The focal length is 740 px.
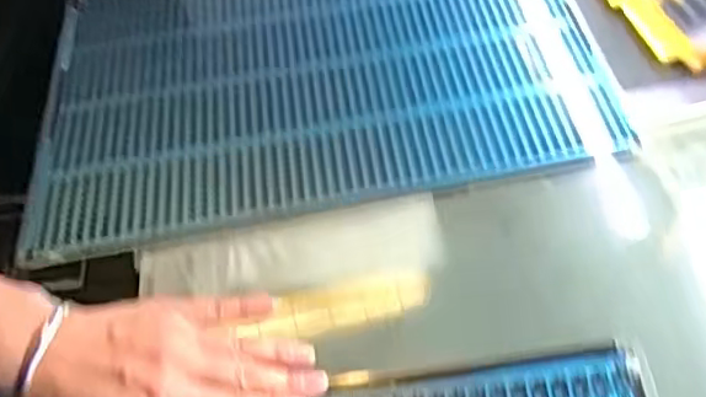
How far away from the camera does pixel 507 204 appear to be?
1.786ft

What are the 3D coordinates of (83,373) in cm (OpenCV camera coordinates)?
(-14.6, 9.5, 42.9)

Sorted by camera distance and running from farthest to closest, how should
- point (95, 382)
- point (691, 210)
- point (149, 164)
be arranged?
point (149, 164) > point (691, 210) > point (95, 382)

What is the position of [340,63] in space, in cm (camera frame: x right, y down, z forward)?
(-1.1, -12.0, 65.7)

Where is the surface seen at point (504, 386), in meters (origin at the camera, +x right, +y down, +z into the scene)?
(0.093, 0.115, 0.452)

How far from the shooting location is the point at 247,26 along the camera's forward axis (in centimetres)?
73.2

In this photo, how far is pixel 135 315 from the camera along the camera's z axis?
46.5 cm

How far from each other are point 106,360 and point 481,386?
21.7 centimetres

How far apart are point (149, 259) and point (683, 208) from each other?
39.5 centimetres

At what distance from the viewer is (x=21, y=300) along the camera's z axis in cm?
44.1

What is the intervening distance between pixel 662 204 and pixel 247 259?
1.010 feet

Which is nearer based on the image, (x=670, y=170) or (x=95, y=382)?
(x=95, y=382)

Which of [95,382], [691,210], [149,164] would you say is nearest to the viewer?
[95,382]

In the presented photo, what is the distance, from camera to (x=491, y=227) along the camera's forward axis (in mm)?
536

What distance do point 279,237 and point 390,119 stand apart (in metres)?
0.14

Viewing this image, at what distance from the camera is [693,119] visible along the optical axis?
1.864 ft

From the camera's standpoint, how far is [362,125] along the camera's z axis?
0.61m

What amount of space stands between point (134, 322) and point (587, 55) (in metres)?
0.42

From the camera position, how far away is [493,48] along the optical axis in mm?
651

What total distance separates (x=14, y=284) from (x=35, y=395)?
0.205ft

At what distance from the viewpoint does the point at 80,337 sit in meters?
0.45

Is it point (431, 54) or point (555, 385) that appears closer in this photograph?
point (555, 385)

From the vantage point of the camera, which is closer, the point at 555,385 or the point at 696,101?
the point at 555,385
